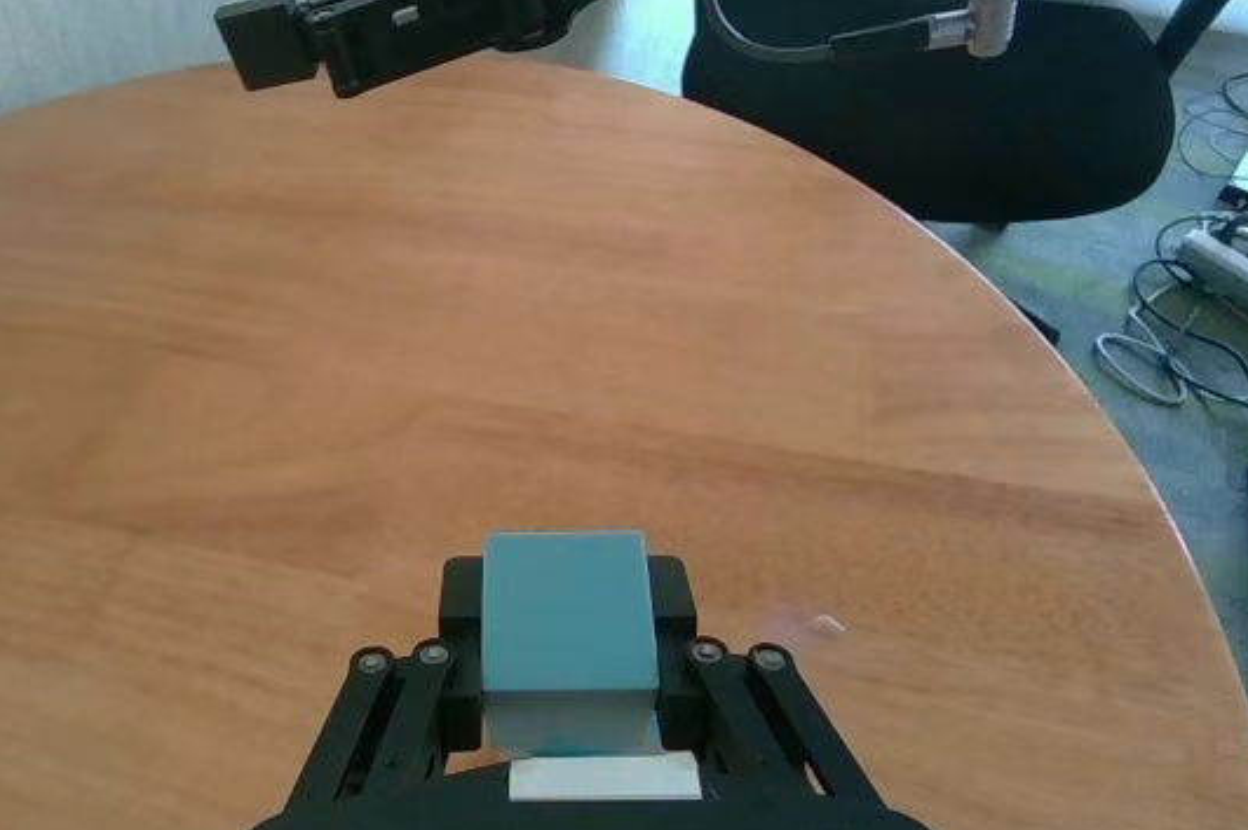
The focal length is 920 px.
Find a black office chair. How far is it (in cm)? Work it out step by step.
Location: (941, 120)
Endpoints: (684, 73), (1171, 131)
Apparent span = sqrt((1171 - 684)**2 + (131 - 73)**2) = 490 px
True span ~ 50.1 cm
Depth = focal length * true span / apparent span = 920 * 50.1 / 490 = 94.1 cm
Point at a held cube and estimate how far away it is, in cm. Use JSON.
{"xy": [571, 627], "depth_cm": 15.3}
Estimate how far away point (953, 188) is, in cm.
97.2
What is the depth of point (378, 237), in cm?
38.6
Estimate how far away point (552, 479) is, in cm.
29.6
